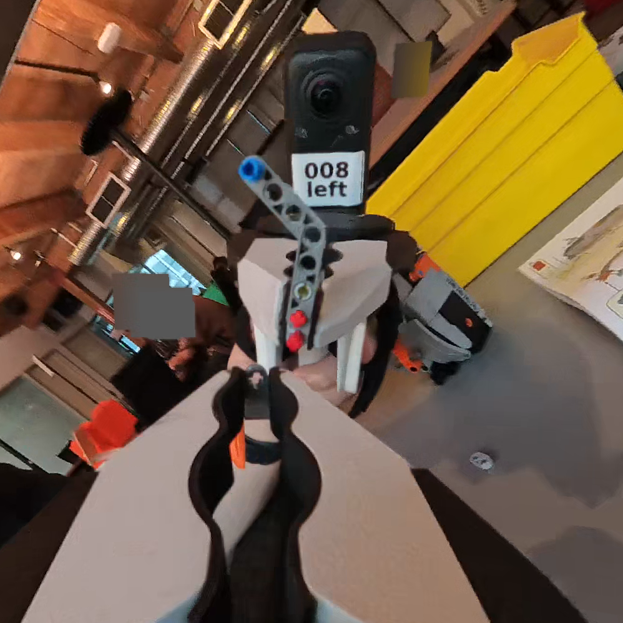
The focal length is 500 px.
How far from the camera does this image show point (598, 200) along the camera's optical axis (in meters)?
0.42

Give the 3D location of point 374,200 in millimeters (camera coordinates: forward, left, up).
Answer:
(677, -72, 124)

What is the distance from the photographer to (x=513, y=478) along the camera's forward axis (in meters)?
0.26

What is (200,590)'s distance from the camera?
64 mm

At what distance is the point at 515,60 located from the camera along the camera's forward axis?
0.62m

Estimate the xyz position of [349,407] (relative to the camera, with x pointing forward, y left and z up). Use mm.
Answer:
(315, -23, -65)

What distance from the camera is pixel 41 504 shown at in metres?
0.40

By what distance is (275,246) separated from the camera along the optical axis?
0.24 metres

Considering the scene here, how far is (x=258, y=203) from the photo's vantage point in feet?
7.31

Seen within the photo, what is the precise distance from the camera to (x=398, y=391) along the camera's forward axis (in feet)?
1.46

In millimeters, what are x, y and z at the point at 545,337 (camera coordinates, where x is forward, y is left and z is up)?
(337, -145, -22)

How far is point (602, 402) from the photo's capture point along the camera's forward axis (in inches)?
10.02
